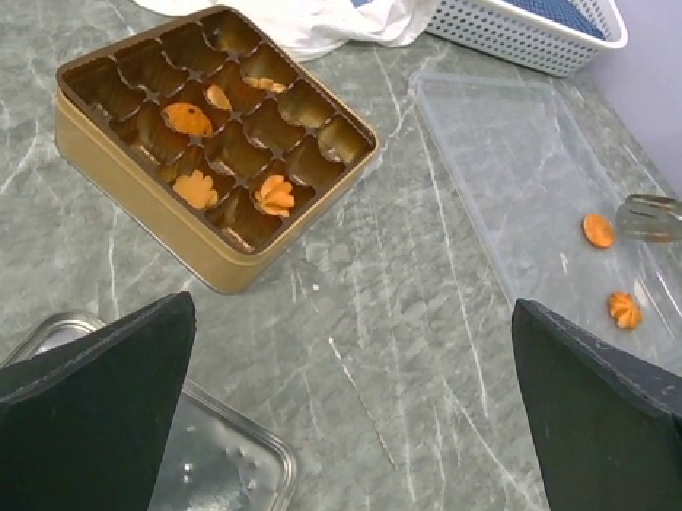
I need to know which of the metal tray seen at (238, 473) and pixel (462, 294) is farther from the camera.

Pixel (462, 294)

For the log: distance between pixel (462, 294) and pixel (484, 377)? Round it. Spell it out.

Eight centimetres

depth of the tin seen at (144, 201)
Round it. Spell it out.

Thirty-nine centimetres

Less than 30 centimetres between the lens and pixel (522, 182)?

No

How far does the camera sit from pixel (456, 443)? Round it. Spell it out.

Forty-four centimetres

I'm trying to tell which is farther from the camera, pixel (484, 377) or pixel (631, 364).

Pixel (484, 377)

